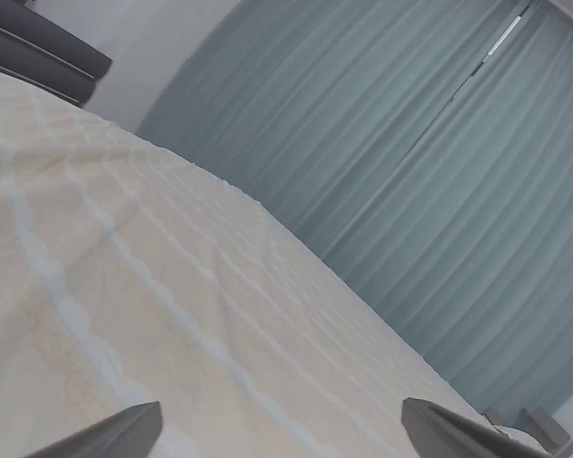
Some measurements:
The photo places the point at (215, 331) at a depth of 0.19 metres.
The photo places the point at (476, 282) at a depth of 1.22 metres.
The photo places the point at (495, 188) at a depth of 1.24 metres.
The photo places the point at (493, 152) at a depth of 1.26 metres.
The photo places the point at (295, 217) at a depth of 1.51 metres.
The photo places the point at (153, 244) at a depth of 0.24 metres.
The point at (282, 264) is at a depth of 0.55 metres.
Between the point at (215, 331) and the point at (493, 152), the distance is 1.66 metres.
